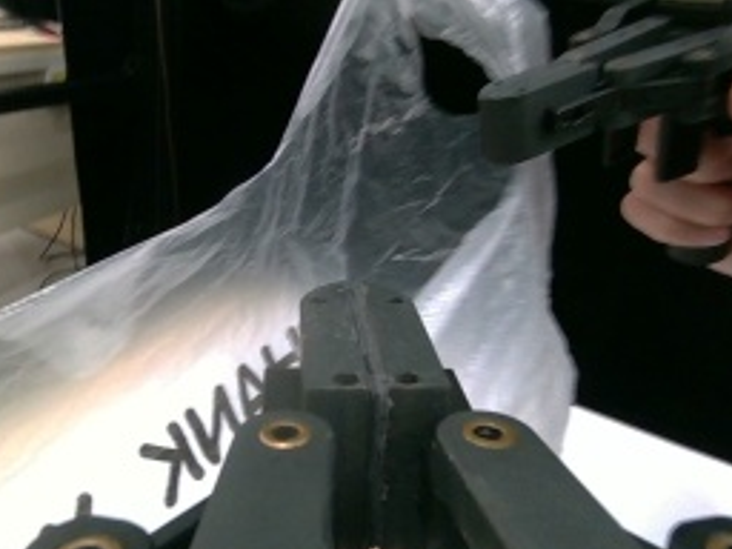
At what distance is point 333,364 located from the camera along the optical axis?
8.5 centimetres

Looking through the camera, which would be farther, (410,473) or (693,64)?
(693,64)

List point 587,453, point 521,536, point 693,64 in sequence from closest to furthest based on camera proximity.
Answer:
point 521,536, point 693,64, point 587,453

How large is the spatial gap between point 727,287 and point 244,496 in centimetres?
136.5

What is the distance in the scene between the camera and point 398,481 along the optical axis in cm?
8.0

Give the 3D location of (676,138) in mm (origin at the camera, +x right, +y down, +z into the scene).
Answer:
(106, -47, 230)

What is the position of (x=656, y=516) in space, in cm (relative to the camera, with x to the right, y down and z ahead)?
(21.7, 18.3, 48.9)

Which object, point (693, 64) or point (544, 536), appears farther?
point (693, 64)

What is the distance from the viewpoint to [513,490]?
0.063m

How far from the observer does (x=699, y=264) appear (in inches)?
11.27

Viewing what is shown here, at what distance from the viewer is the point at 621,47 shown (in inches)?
9.10

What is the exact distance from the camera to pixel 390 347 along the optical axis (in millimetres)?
91

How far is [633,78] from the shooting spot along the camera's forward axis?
0.685 ft

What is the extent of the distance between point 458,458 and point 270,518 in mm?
22

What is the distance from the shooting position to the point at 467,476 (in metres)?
0.065

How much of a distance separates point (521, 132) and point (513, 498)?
166mm

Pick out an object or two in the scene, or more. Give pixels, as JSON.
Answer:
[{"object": "clear plastic bag", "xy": [115, 424]}]
